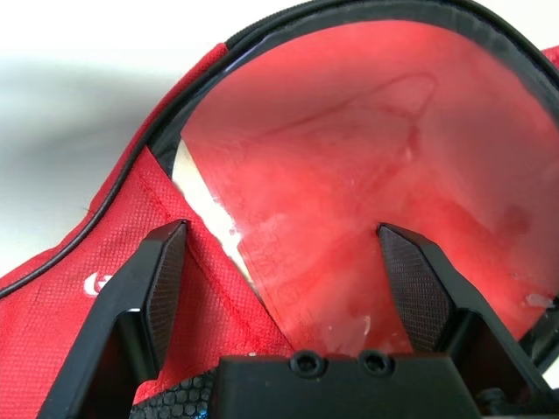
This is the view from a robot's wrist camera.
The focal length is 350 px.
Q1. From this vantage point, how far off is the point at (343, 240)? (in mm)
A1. Looks like 135 mm.

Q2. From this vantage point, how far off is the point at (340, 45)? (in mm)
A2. Looks like 159 mm.

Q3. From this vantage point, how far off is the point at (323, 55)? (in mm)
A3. Looks like 157 mm.

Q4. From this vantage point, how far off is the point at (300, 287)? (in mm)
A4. Looks like 132 mm.

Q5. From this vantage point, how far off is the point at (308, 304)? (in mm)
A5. Looks like 132 mm.

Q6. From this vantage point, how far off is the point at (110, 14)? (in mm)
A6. Looks like 156 mm.

